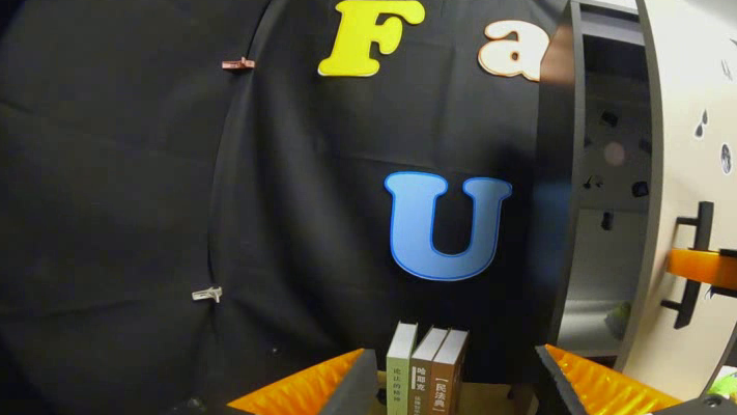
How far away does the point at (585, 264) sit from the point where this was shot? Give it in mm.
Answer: About 628 millimetres
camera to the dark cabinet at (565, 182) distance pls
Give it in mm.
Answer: About 413 millimetres
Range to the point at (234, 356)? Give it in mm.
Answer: About 846 millimetres
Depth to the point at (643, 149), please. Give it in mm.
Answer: About 583 millimetres
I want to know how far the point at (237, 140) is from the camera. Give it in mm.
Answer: About 849 millimetres
